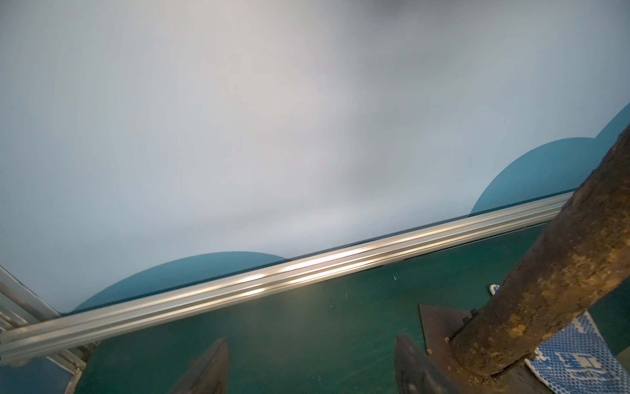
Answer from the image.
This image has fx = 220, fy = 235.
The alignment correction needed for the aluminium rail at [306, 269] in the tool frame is 0.6 centimetres left and 14.9 centimetres down.
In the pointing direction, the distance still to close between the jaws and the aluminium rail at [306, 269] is 21.9 centimetres.
